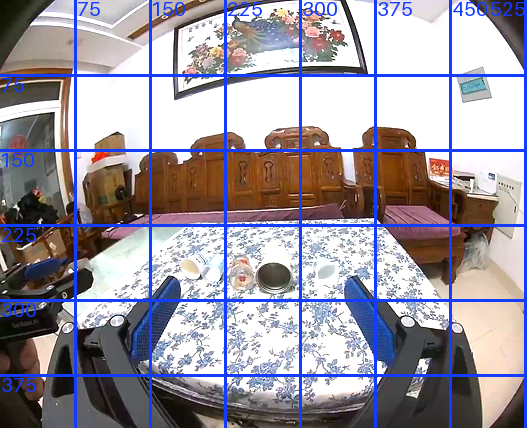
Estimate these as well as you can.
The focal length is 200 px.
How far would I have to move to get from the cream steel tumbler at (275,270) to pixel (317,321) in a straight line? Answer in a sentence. Taking depth into account, the cream steel tumbler at (275,270) and pixel (317,321) are 17.4 centimeters apart.
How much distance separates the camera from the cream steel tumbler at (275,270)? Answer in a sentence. Measured from the camera, the cream steel tumbler at (275,270) is 50.7 centimeters away.
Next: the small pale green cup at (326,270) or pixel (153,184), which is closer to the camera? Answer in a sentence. Between the small pale green cup at (326,270) and pixel (153,184), the one more in the foreground is the small pale green cup at (326,270).
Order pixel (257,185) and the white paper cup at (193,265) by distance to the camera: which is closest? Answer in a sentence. Between the white paper cup at (193,265) and pixel (257,185), the nearer to the camera turns out to be the white paper cup at (193,265).
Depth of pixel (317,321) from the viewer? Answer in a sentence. Seen from the camera, pixel (317,321) lies at a depth of 38.2 centimeters.
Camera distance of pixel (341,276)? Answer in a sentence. The camera sees pixel (341,276) at a depth of 51.9 centimeters.
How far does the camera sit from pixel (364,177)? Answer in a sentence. From where the picture was taken, pixel (364,177) is about 145.7 centimeters away.
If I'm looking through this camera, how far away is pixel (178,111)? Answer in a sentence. Pixel (178,111) appears at a camera distance of 166.8 centimeters.
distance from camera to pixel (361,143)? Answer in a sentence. Along the camera's viewing axis, pixel (361,143) is 144.3 centimeters out.
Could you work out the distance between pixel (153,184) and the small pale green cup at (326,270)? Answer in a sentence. The vector from pixel (153,184) to the small pale green cup at (326,270) has a length of 197.9 centimeters.
